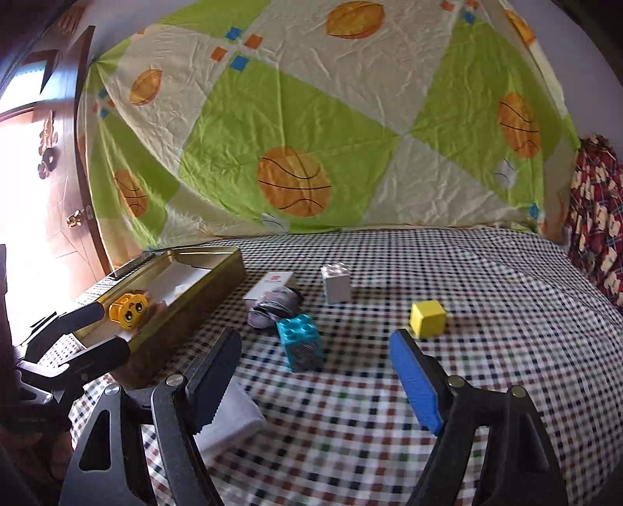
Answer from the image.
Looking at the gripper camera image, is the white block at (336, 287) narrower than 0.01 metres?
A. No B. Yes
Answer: A
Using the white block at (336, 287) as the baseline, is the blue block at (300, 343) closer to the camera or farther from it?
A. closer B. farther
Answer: A
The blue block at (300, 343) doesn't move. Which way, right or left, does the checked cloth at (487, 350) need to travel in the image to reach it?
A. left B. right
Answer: A
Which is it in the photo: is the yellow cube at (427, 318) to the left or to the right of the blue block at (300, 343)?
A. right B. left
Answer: A
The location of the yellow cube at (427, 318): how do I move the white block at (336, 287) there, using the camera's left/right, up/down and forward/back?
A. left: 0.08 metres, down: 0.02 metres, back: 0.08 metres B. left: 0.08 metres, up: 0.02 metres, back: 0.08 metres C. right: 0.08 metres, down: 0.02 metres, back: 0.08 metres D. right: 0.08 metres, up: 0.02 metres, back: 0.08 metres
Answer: C
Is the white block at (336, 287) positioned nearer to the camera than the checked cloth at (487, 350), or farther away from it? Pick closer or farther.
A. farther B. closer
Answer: A
